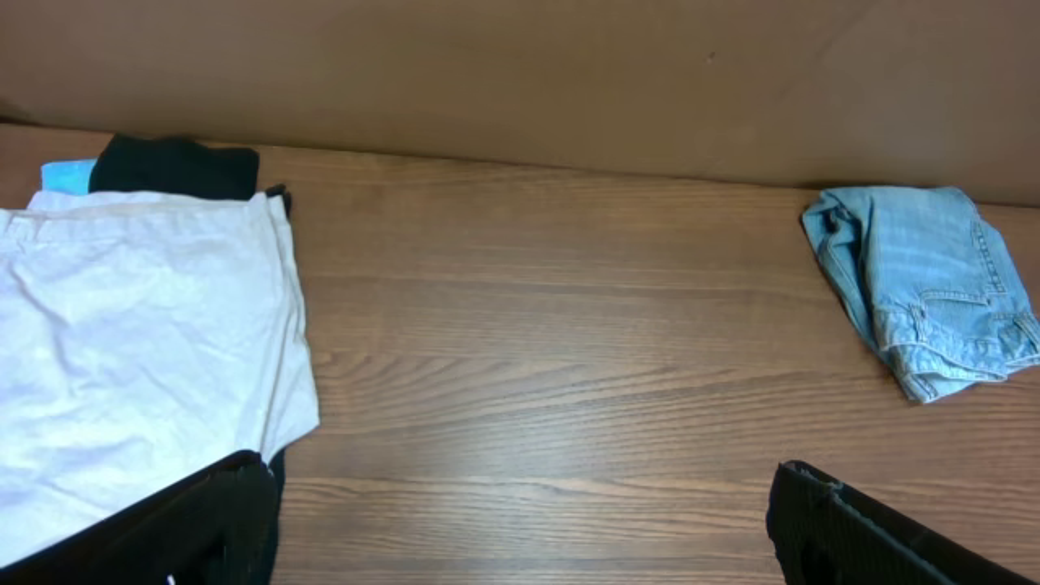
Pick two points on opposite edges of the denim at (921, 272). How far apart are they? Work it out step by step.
Actual span ≈ 25.1 cm
Edges: (879, 187), (975, 380)
Apparent span = √((975 - 879)² + (380 - 187)²) = 216 px
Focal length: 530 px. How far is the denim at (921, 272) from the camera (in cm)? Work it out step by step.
Distance from the camera = focal length × actual span / apparent span = 530 × 25.1 / 216 = 61.6 cm
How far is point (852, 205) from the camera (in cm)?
64.1
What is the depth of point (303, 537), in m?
0.479
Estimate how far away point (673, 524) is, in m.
0.530
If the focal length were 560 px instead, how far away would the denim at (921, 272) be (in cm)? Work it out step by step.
Distance from the camera = focal length × actual span / apparent span = 560 × 25.1 / 216 = 65.1 cm
